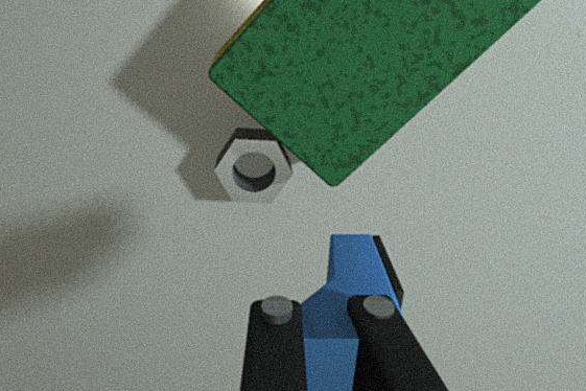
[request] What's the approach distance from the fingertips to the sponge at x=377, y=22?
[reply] about 0.098 m
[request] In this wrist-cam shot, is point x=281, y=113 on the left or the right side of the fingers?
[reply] left
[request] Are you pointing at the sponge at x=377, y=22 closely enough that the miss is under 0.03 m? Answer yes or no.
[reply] no
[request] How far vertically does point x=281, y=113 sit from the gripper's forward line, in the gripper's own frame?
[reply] up: 0.006 m
